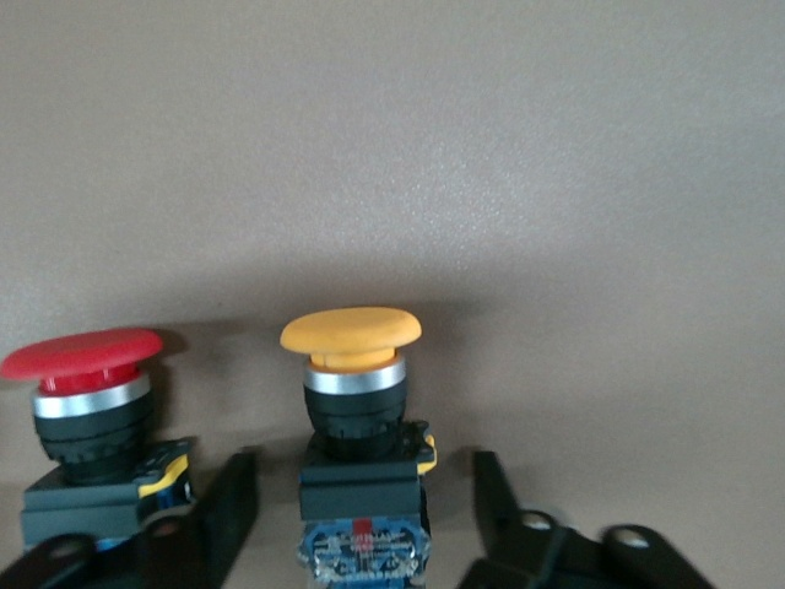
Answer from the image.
Prompt: At what distance from the camera does the red cap at (96, 361) appear? Roughly is fine.
Response: roughly 128 mm

Prompt: How big is the yellow cap at (358, 338) along its longest side? Roughly is fine.
Response: roughly 38 mm

Prompt: How far into the scene is the yellow cap at (358, 338), counting from the camera? Roughly is fine.
Response: roughly 130 mm

Prompt: In three-dimensional space, how far apart are the yellow cap at (358, 338) and the red cap at (96, 361)? Roughly is fine.
Response: roughly 72 mm

